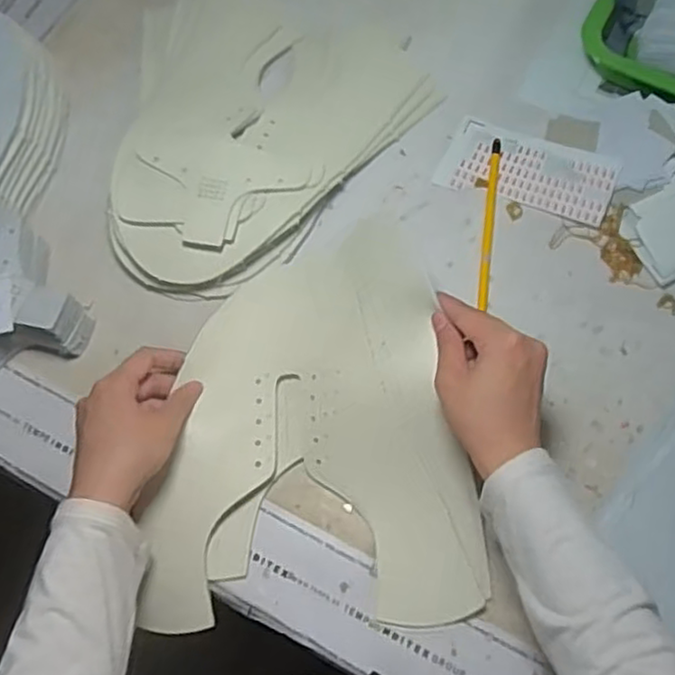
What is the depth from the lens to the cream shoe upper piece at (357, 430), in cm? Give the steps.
Opposite edges: (382, 220), (379, 622)
Actual size across the line of sight ≈ 29.5 cm
Size in the image = √((382 − 379)² + (622 − 220)²) = 402 px
Focal length ≈ 680 px
Distance from the camera = focal length × actual size ÷ size in the image = 680 × 29.5 ÷ 402 = 49.9 cm
